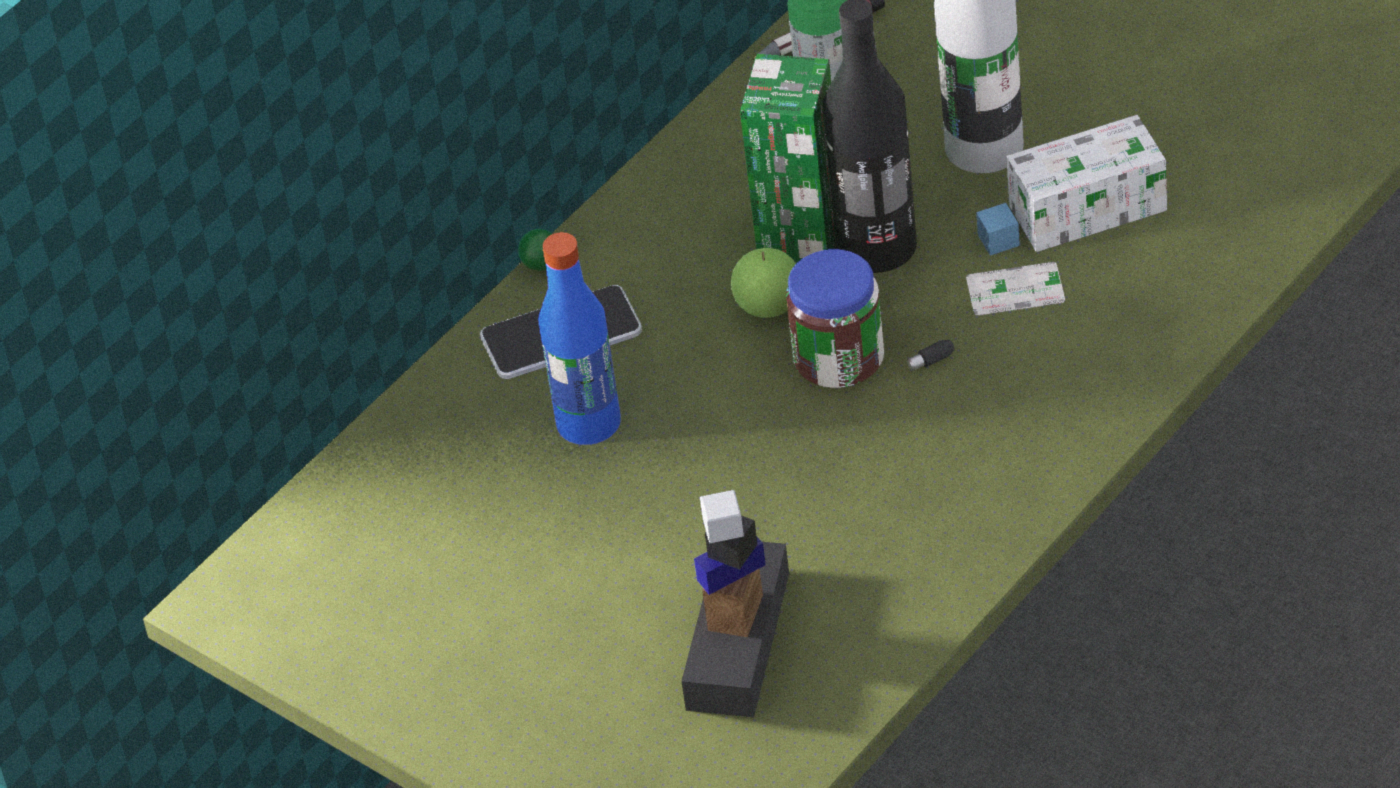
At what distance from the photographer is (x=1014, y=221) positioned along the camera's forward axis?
14.116 ft

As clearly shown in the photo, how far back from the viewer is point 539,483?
13.687ft

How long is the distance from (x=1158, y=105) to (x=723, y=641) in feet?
2.629

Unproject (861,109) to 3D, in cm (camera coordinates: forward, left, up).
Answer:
(417.2, -14.8, 26.0)

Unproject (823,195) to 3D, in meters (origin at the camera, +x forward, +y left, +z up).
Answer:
(4.268, -0.115, 0.185)

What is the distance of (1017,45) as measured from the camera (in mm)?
4315

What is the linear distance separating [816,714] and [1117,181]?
64.8 cm

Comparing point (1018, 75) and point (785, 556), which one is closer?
point (785, 556)

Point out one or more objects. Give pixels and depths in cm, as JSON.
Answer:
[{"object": "cube", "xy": [722, 516], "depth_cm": 387.6}, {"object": "card", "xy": [1015, 288], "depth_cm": 428.3}]

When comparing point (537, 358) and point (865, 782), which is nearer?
point (537, 358)

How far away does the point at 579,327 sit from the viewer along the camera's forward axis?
4094 millimetres

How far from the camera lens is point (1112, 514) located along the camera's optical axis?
17.497ft

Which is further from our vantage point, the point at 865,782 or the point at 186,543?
the point at 865,782

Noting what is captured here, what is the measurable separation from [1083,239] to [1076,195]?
58 millimetres

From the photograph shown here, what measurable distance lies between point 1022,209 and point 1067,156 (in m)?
0.066

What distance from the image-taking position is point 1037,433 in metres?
4.157

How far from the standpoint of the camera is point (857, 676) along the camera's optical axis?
156.76 inches

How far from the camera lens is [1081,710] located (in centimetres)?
513.8
